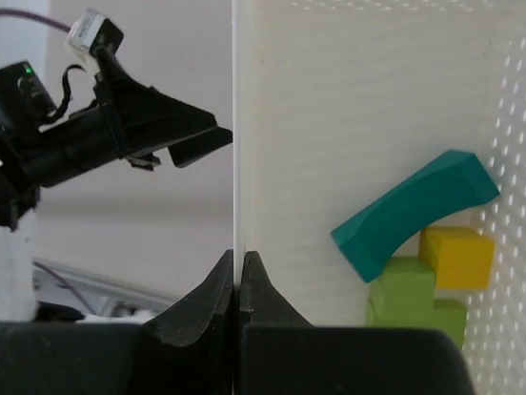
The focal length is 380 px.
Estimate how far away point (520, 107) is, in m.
0.168
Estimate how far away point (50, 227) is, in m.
0.772
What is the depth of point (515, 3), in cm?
17.1
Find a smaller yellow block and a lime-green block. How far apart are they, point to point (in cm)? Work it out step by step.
Smaller yellow block: pixel (456, 253), depth ≈ 18.8 cm
Lime-green block: pixel (402, 294), depth ≈ 19.9 cm
Difference across the image ≈ 3.3 cm
Depth difference = 19.9 − 18.8 = 1.1 cm
Total distance = √(difference across the image² + depth difference²) = √(3.3² + 1.1²) = 3.5 cm
